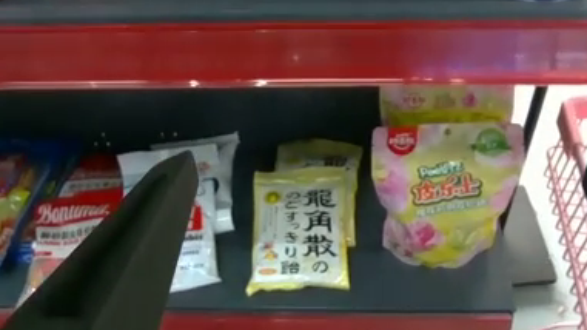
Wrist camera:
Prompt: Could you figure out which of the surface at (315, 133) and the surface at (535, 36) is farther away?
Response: The surface at (315, 133)

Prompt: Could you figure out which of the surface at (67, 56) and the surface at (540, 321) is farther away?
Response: The surface at (540, 321)

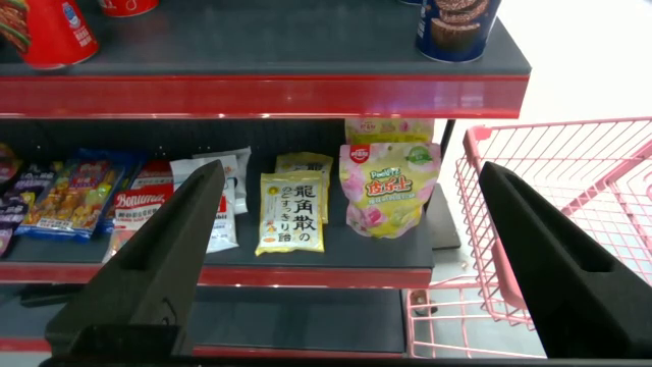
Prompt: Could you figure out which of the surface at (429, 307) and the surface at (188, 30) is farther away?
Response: The surface at (429, 307)

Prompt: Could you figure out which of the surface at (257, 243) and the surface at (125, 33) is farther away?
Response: The surface at (257, 243)

